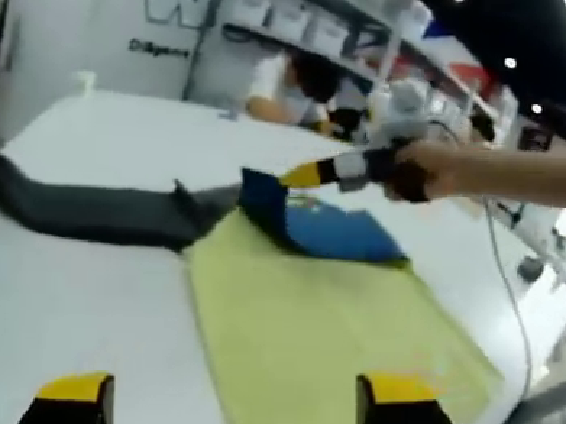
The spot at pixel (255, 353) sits 224 mm from the camera.
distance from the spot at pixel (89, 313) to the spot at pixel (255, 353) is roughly 136 mm
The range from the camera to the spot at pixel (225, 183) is 497 mm.
